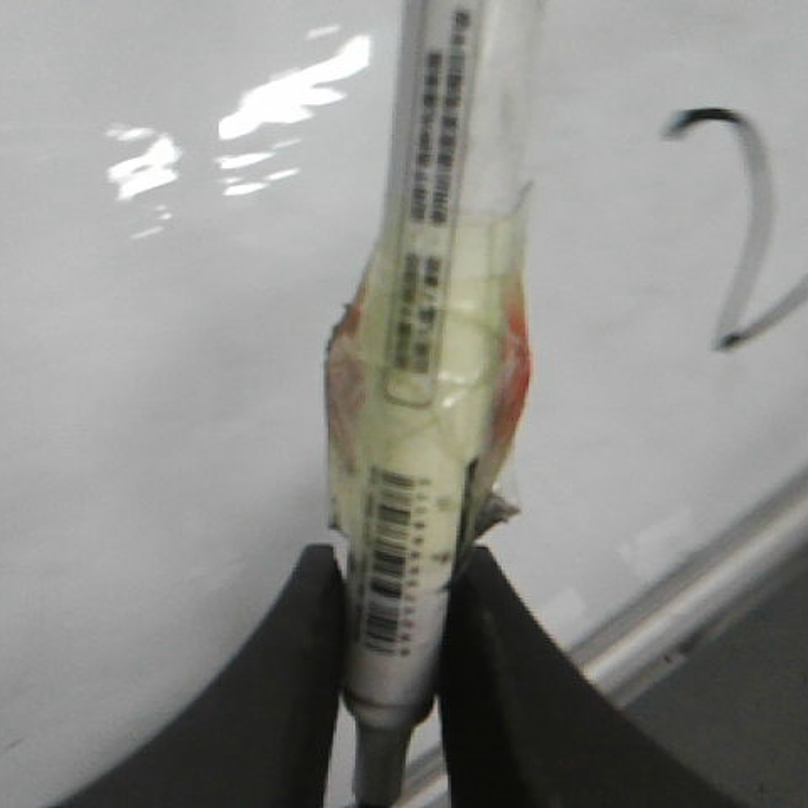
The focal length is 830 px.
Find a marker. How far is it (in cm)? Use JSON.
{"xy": [428, 345], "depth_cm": 9.2}
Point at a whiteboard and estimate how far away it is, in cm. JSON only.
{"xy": [122, 197], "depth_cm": 16.5}
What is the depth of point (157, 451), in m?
0.18
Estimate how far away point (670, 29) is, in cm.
20.4
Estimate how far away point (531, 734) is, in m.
0.07
